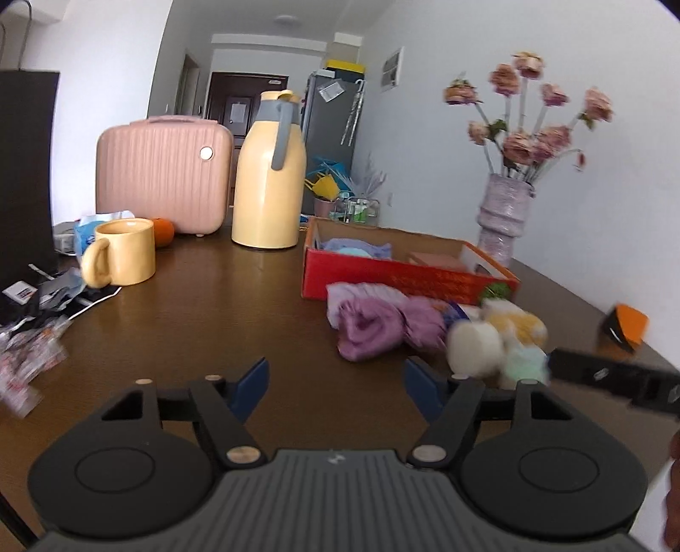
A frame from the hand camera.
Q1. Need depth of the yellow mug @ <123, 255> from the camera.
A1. 14.2 inches

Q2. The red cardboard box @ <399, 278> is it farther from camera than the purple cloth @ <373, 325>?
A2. yep

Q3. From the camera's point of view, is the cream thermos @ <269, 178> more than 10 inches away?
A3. yep

